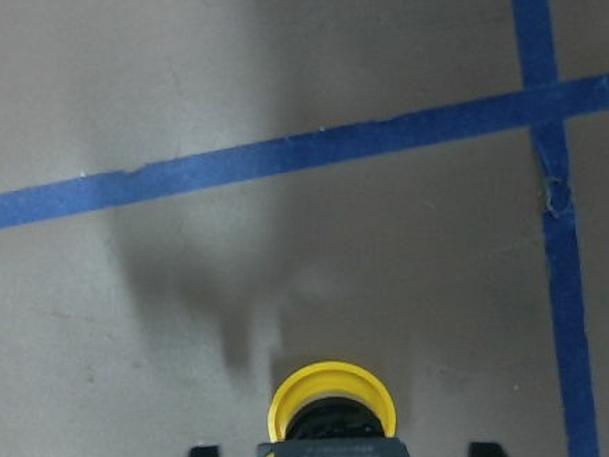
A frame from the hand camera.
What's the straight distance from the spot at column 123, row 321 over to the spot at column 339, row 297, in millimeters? That's roughly 66mm.
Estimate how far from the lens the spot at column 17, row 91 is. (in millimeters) The depth is 182mm.
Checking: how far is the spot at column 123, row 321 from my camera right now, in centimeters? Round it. Close to 20cm.
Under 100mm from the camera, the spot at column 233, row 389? Nope
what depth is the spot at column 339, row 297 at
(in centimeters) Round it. It's about 19cm away.
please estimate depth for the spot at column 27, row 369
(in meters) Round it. Around 0.20m.
